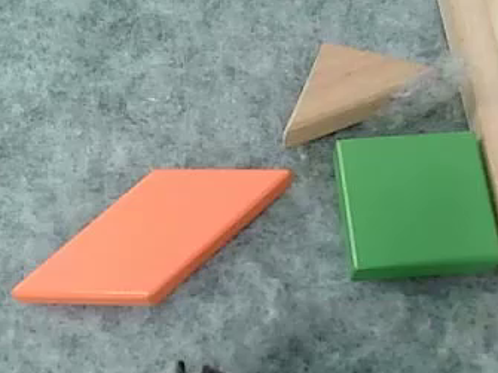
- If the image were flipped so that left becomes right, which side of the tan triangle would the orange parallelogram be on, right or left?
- Right
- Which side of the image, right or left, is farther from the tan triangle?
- Left
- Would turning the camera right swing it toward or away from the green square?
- Toward
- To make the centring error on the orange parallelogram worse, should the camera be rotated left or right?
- Right
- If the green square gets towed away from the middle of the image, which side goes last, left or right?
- Left
